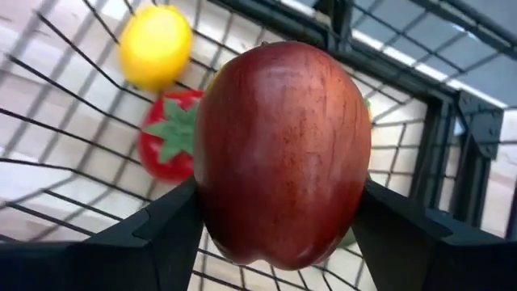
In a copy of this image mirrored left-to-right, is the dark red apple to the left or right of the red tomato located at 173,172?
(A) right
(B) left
B
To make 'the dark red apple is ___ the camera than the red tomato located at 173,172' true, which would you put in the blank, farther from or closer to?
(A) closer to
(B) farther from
A
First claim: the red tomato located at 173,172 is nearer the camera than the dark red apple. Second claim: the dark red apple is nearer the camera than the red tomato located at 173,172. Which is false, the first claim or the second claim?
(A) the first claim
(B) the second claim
A
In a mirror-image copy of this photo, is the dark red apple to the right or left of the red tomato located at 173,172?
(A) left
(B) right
A
